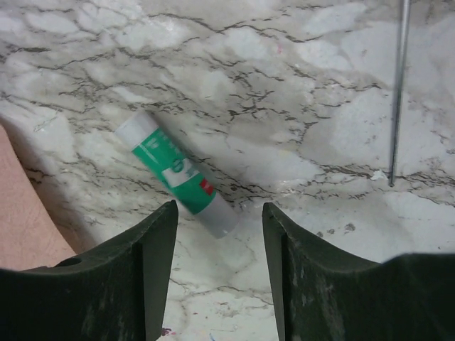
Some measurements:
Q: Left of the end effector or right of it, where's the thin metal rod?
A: right
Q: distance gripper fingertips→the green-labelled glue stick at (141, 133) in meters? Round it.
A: 0.06 m
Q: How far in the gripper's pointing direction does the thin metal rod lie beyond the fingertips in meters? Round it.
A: 0.05 m
